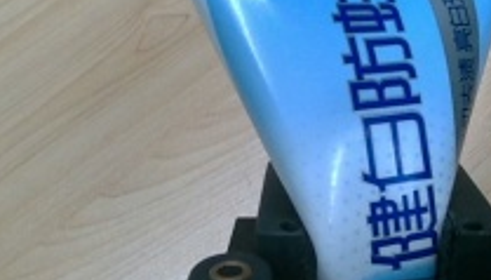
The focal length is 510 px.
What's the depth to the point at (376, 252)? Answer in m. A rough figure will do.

Approximately 0.08 metres

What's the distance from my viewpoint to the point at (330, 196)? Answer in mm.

Approximately 77 millimetres

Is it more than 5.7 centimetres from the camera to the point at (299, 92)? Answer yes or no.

Yes

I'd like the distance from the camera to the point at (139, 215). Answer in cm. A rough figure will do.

Approximately 24 centimetres

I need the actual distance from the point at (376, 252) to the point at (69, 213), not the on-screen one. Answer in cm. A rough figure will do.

Approximately 20 centimetres

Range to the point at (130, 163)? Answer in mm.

Approximately 251 millimetres

